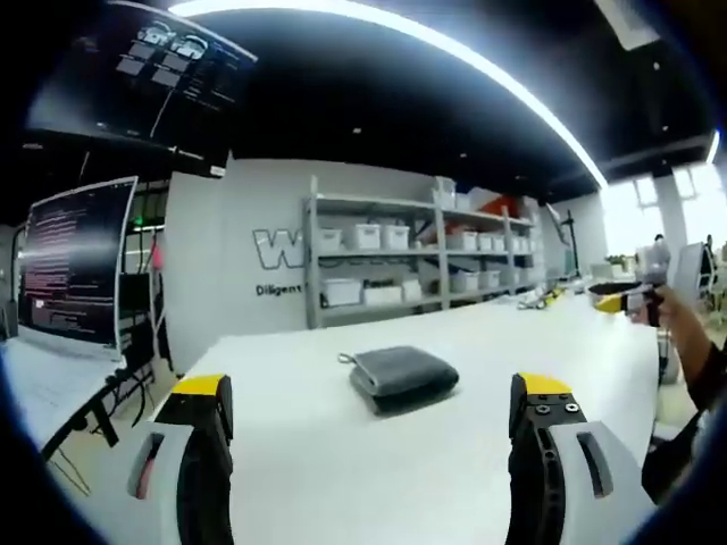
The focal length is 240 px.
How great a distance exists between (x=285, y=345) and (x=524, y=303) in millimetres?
1187

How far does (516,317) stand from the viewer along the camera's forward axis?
93.6 cm

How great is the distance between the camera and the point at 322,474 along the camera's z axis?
199mm

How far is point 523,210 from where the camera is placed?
428.4cm

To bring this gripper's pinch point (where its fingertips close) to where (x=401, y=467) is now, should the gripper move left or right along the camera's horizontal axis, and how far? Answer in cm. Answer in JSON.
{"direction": "right", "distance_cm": 4.1}

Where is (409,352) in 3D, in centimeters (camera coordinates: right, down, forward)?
(8.9, 17.2, 48.9)

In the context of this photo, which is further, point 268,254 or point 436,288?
point 436,288

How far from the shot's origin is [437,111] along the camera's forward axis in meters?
2.234

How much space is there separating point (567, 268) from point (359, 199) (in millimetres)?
2173

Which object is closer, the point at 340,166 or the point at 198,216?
the point at 198,216

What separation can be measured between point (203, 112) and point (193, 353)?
2692 mm

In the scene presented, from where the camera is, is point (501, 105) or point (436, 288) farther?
point (436, 288)

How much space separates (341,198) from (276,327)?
161.6 cm

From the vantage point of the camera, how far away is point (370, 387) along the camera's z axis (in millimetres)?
366

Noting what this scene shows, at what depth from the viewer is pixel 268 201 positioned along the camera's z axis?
8.699ft

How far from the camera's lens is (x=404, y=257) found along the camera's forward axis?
3318 millimetres

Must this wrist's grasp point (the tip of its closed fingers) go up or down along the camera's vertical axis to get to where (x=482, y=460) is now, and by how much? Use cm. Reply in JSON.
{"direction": "down", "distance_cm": 16.9}

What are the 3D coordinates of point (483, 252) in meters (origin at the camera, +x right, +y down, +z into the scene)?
(1.633, -0.271, 3.132)

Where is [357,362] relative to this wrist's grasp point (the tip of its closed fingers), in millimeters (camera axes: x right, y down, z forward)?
(-19, 134, 340)

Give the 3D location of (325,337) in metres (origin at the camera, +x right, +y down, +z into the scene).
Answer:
(-0.169, 0.263, 0.927)

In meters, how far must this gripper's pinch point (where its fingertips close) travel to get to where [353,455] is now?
0.213

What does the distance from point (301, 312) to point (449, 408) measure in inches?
101.91

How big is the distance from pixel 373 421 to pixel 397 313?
2.930m

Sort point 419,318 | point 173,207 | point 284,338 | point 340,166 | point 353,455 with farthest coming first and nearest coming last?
point 340,166 → point 173,207 → point 419,318 → point 284,338 → point 353,455

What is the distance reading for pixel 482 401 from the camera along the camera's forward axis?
0.333m

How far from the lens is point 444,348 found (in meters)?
0.677

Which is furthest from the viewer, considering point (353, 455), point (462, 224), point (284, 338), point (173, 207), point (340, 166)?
point (462, 224)
